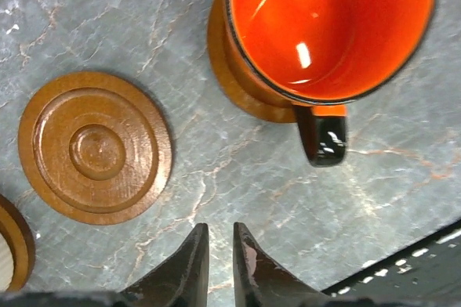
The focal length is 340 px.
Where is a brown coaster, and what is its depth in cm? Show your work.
Position in the image: (95, 150)
Edges: (19, 148), (171, 148)
Size in pixels = 171 - 19 = 152 px
Actual size: about 10.7 cm
Distance from the camera = focal length * actual size / size in pixels = 340 * 10.7 / 152 = 23.9 cm
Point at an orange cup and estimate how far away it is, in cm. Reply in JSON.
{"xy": [307, 52], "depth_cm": 22.2}
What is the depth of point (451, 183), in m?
0.253
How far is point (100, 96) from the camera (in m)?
0.229
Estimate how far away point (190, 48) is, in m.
0.230
